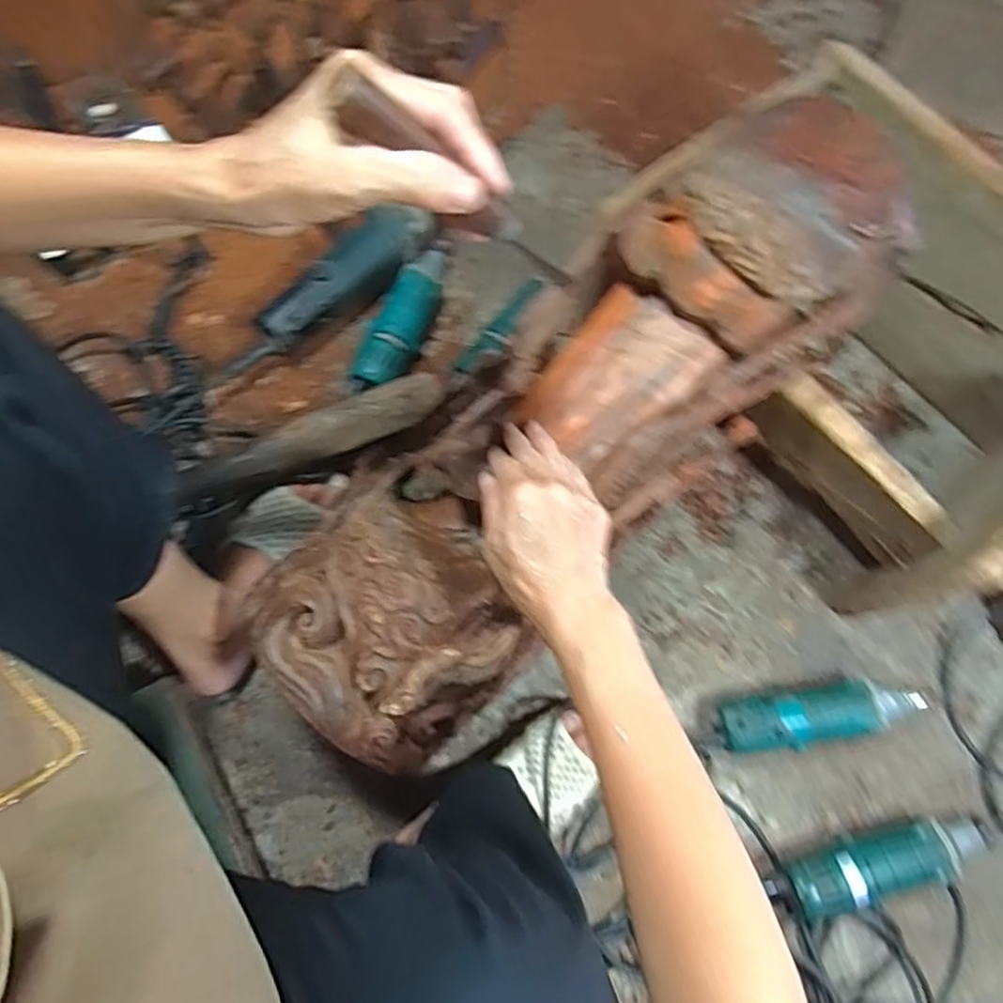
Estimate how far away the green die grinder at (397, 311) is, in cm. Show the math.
Opposite edges: (439, 249), (370, 388)
Real span: about 17.8 cm
Span in the image = sqrt((439 - 370)^2 + (388 - 249)^2) = 155 px
Focal length: about 660 px
Distance from the camera = focal length * real span / span in the image = 660 * 17.8 / 155 = 75.8 cm
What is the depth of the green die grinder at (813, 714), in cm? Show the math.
Opposite edges: (695, 738), (930, 704)
Real span: about 23.2 cm
Span in the image = sqrt((930 - 695)^2 + (738 - 704)^2) = 237 px
Distance from the camera = focal length * real span / span in the image = 660 * 23.2 / 237 = 64.6 cm
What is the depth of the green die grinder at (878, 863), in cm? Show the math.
Opposite edges: (769, 897), (991, 833)
Real span: about 21.4 cm
Span in the image = sqrt((991 - 769)^2 + (897 - 833)^2) = 231 px
Distance from the camera = focal length * real span / span in the image = 660 * 21.4 / 231 = 61.1 cm
